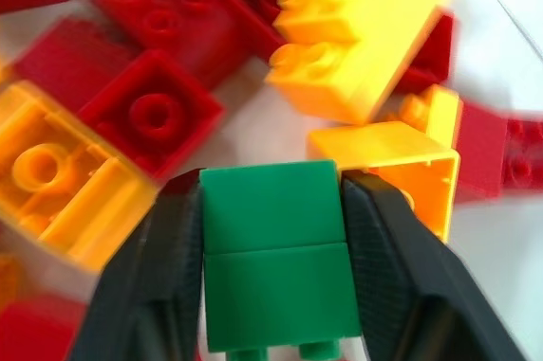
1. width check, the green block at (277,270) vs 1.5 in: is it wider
no
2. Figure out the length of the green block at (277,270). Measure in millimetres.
32 mm
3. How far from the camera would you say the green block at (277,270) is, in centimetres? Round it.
8 cm
